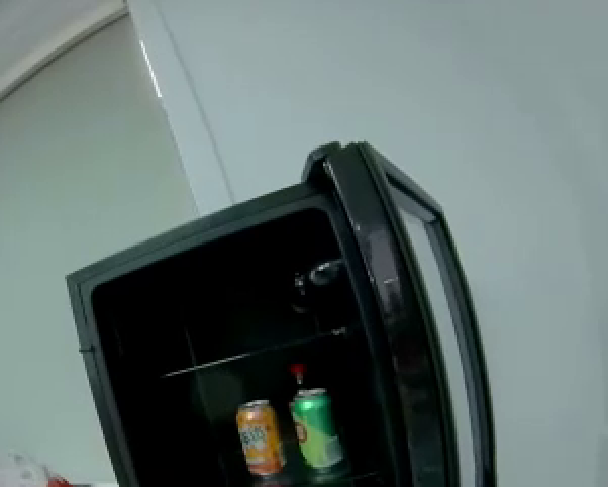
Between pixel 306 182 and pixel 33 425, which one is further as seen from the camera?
pixel 33 425

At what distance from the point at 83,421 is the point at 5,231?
0.924 meters

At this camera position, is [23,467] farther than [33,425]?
No

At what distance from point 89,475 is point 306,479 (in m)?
1.026

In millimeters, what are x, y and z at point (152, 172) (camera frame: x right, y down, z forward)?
(-502, -272, 1007)

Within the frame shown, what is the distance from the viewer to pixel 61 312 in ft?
2.862

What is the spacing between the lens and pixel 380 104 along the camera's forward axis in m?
0.867

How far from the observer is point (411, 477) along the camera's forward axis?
274 mm

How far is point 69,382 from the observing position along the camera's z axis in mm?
810

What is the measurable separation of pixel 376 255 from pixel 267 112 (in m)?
0.676

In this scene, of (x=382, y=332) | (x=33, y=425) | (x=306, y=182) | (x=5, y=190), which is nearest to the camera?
(x=382, y=332)

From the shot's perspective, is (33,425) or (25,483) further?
(33,425)

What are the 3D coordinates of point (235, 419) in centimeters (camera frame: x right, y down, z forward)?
(-12.1, 34.4, 53.0)

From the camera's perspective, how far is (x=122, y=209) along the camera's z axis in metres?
0.971

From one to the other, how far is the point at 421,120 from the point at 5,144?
1684mm

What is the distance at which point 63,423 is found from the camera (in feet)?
2.524

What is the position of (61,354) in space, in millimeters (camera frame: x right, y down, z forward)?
(-881, 369, 834)

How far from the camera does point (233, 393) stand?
0.543m

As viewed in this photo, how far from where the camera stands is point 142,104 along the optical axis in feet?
3.554

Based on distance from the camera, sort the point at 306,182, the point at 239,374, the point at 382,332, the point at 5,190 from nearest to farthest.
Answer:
the point at 382,332 < the point at 306,182 < the point at 239,374 < the point at 5,190

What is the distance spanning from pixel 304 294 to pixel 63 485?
0.333 meters

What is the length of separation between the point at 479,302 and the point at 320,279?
55.6 centimetres

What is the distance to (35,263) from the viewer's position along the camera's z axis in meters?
0.915
